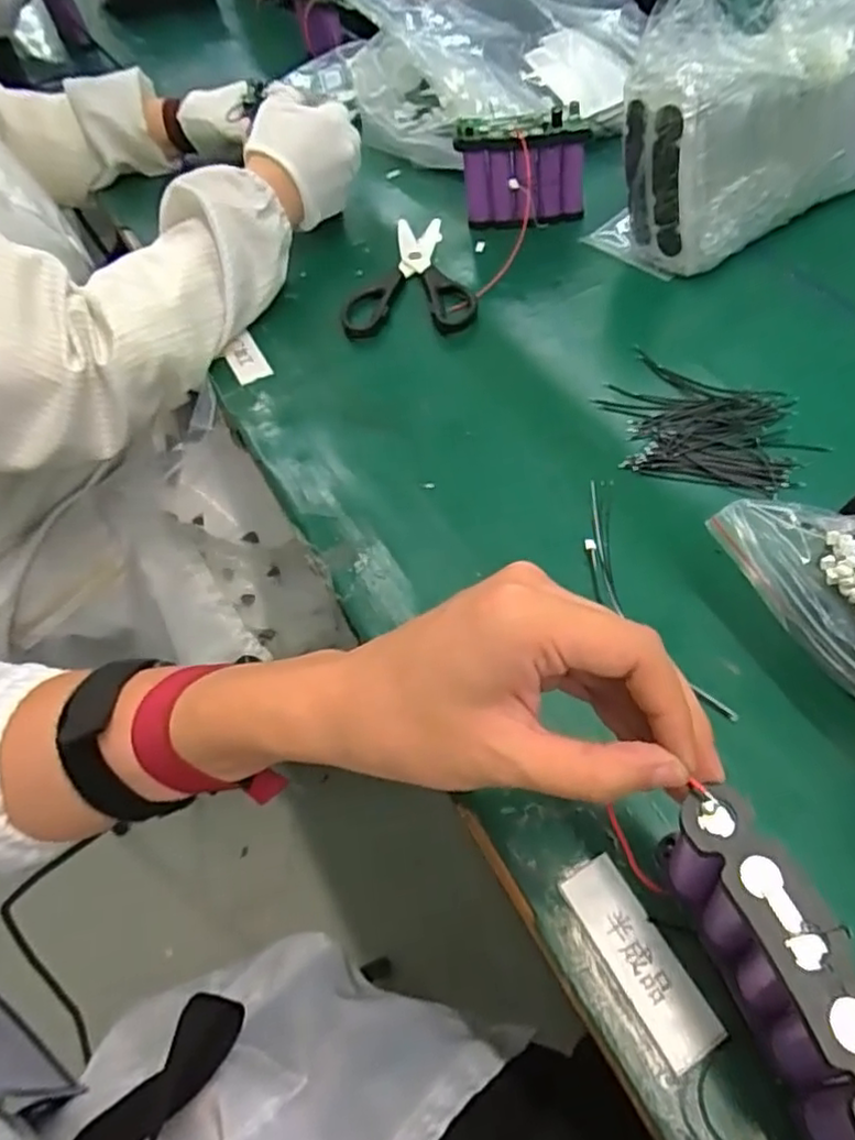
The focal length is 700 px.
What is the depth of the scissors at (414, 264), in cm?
62.2
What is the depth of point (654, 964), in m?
0.291
